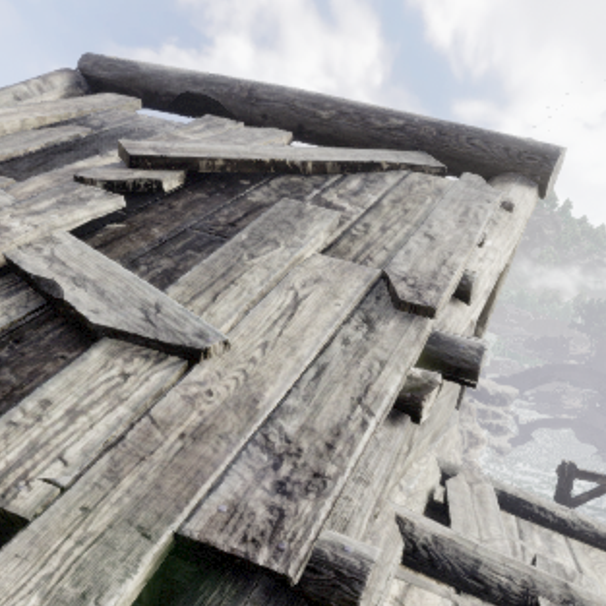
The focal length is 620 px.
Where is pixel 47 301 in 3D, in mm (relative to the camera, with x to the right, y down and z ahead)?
(-1128, 11, 2865)

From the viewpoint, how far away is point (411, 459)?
14.0 feet

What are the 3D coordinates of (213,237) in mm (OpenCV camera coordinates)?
(-497, -348, 3680)

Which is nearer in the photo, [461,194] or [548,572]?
[548,572]

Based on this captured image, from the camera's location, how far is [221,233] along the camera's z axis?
3737mm

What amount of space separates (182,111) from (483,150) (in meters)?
3.22

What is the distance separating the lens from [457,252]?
3643mm

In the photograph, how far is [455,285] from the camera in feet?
11.1

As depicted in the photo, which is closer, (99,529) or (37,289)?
(99,529)

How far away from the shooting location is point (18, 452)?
1998mm

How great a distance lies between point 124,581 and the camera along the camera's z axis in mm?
1593

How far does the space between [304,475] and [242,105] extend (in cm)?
512

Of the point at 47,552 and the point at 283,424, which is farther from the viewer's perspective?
the point at 283,424

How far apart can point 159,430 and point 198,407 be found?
18 cm

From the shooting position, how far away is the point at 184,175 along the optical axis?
14.5 feet

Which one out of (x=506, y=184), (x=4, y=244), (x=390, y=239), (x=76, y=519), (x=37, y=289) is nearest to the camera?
(x=76, y=519)

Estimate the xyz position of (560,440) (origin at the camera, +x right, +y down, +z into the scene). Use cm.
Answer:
(1923, 1023, 4410)

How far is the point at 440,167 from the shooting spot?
17.3 feet

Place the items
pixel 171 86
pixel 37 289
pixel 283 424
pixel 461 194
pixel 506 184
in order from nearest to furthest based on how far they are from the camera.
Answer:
1. pixel 283 424
2. pixel 37 289
3. pixel 461 194
4. pixel 506 184
5. pixel 171 86

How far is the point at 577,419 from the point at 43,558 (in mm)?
64281

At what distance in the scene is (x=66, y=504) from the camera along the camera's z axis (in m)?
1.81

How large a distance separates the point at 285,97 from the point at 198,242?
10.4 feet

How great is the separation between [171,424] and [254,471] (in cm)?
37
